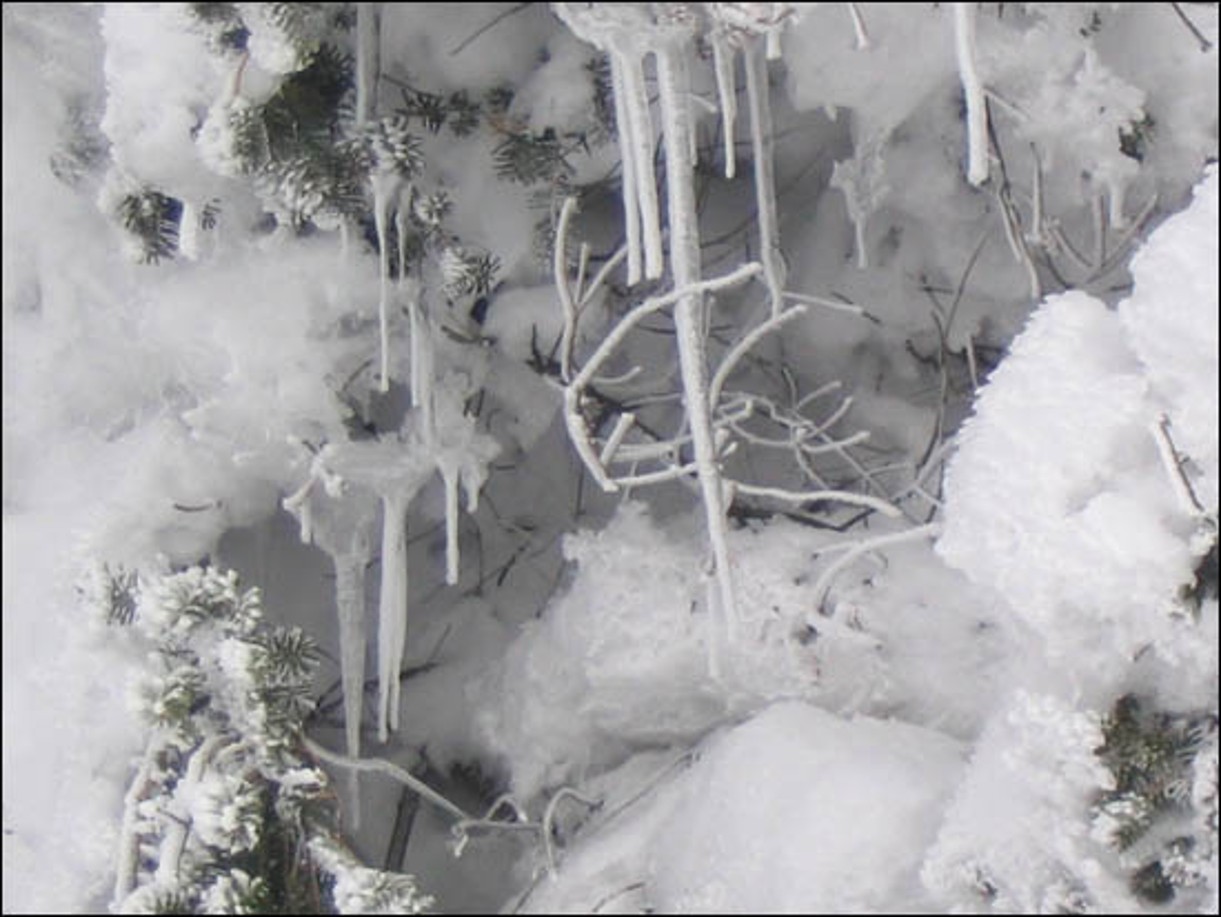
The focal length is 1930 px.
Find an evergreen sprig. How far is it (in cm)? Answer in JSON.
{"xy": [234, 769], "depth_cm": 160.6}
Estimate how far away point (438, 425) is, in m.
1.809
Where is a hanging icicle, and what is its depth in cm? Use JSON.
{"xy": [693, 303], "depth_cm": 157.1}
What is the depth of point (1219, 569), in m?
1.397
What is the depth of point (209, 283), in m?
1.725
